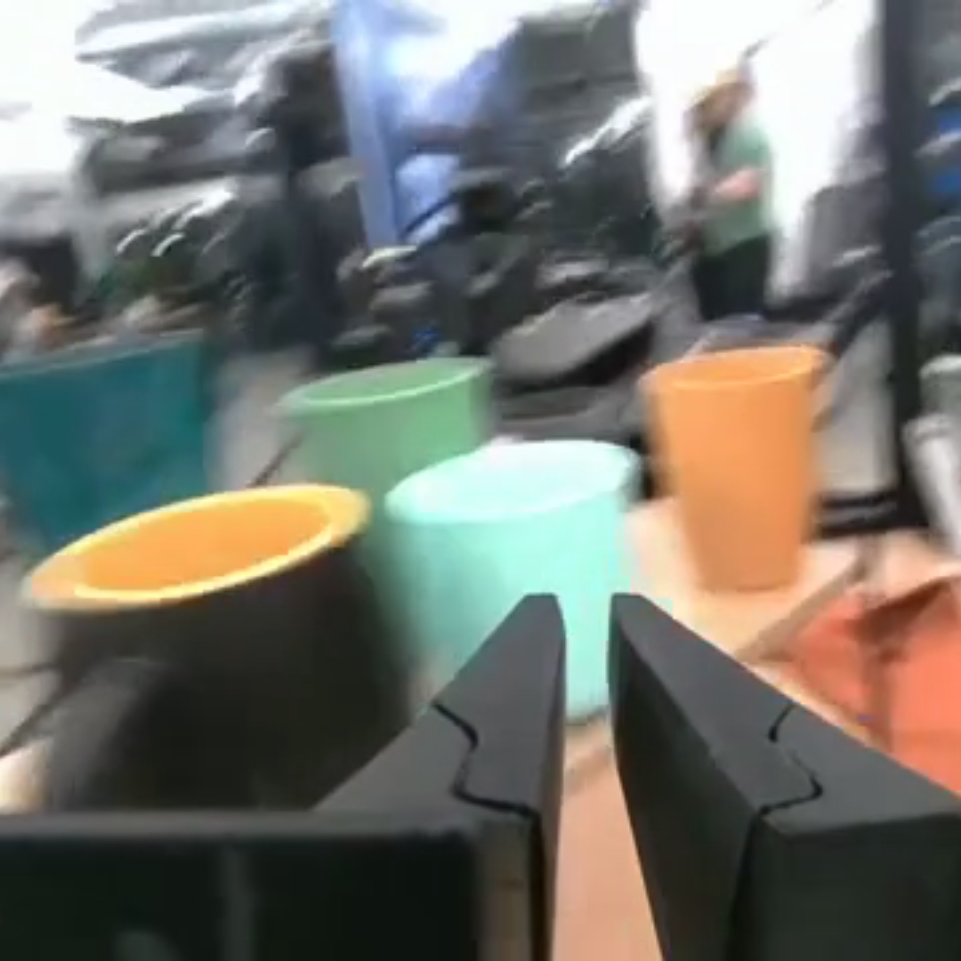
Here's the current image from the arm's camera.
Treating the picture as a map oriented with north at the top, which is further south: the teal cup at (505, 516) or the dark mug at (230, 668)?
The dark mug

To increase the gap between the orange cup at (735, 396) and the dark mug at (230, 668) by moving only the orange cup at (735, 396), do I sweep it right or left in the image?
Right

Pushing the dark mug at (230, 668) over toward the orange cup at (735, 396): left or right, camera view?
Right

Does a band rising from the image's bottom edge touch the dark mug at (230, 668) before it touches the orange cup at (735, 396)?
Yes

